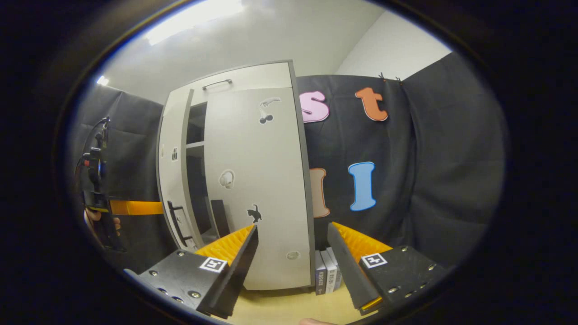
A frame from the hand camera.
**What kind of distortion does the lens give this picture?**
Round fisheye distortion with dark corners

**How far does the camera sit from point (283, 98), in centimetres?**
36.3 centimeters

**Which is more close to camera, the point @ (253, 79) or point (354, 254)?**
point (354, 254)

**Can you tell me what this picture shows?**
A wide-angle view from a gripper with orange-and-black jaws facing a pale cabinet with stickers on its side, next to black fabric decorated with colourful letters.

